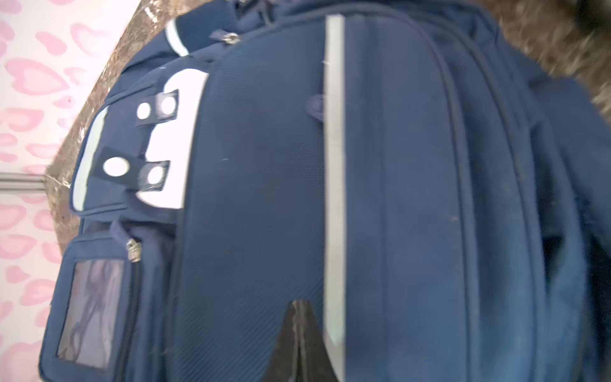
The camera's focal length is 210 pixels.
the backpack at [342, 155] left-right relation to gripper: right
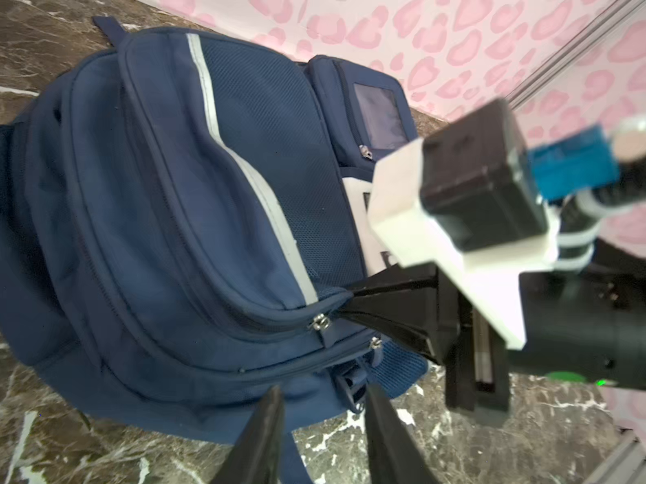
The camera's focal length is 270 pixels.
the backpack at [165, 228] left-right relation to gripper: left
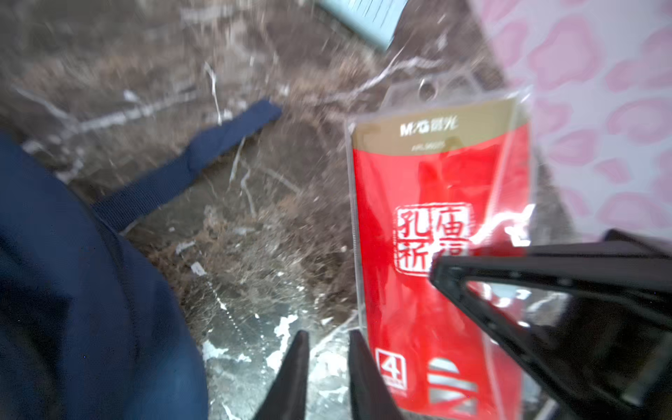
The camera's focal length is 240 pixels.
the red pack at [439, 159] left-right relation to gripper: right
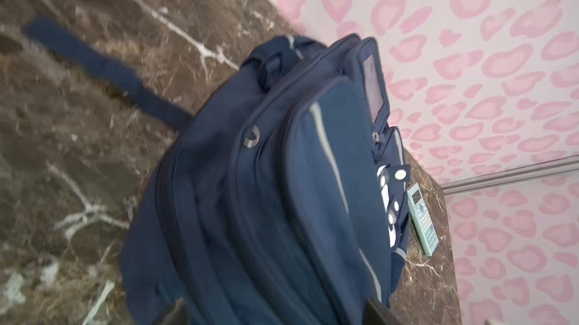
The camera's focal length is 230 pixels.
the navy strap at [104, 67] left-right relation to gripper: left
